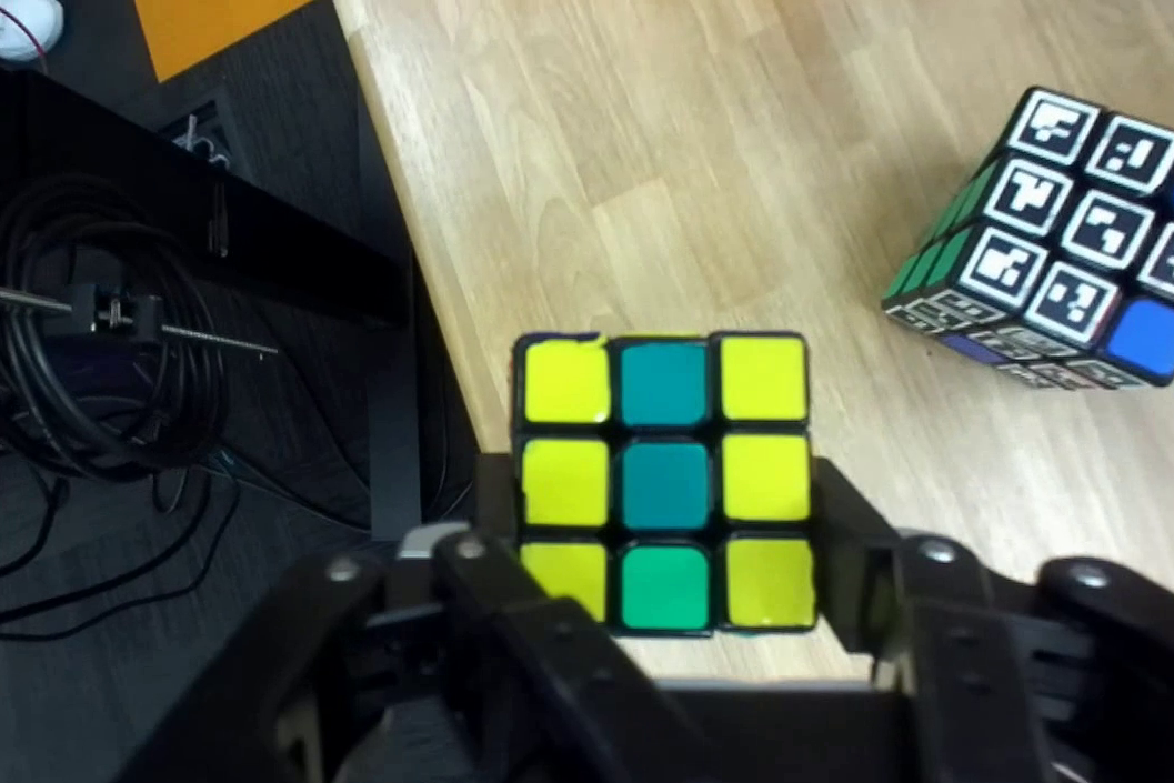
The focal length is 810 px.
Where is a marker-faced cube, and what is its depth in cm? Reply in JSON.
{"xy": [1076, 234], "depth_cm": 19.0}
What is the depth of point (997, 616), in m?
0.10
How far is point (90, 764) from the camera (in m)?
1.19
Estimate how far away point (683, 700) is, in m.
0.09
